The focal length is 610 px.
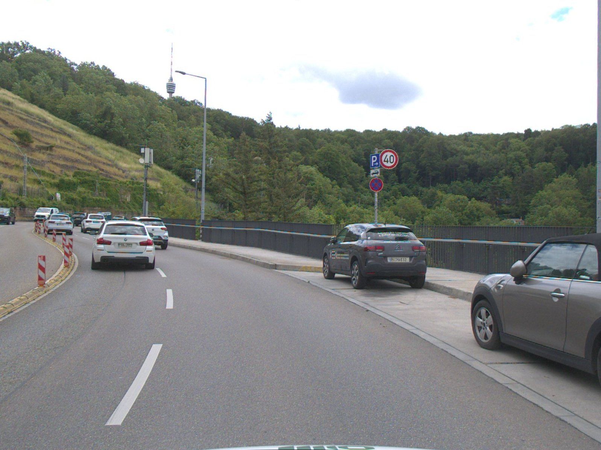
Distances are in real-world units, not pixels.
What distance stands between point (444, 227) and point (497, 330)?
39.7 ft

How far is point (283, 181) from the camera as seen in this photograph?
134 feet

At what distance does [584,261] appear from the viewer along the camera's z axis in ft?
19.7

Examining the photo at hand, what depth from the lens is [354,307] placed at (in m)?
11.0

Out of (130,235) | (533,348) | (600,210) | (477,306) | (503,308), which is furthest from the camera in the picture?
(130,235)

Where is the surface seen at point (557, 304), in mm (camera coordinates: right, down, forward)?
(2578, 759, 6109)

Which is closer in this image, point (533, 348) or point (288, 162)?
point (533, 348)

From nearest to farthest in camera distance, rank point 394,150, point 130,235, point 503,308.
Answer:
point 503,308
point 130,235
point 394,150

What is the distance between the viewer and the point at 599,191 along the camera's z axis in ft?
42.4

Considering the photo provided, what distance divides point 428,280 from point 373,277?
1.30 meters

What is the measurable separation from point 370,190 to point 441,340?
1115cm

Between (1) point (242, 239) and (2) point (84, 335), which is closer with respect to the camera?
(2) point (84, 335)

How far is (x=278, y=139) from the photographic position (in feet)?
152

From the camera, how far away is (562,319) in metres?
6.12

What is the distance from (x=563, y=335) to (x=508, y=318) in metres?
1.13

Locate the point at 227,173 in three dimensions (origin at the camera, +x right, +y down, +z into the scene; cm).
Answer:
(-619, -423, 5149)

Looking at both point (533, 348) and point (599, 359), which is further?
point (533, 348)

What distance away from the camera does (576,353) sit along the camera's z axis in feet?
19.2

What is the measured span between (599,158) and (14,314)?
38.5 ft

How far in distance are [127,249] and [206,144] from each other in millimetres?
23006

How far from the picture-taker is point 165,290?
13376 millimetres

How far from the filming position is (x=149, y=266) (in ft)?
60.2

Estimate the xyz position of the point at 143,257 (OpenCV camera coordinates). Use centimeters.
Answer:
(-449, 89, 1734)
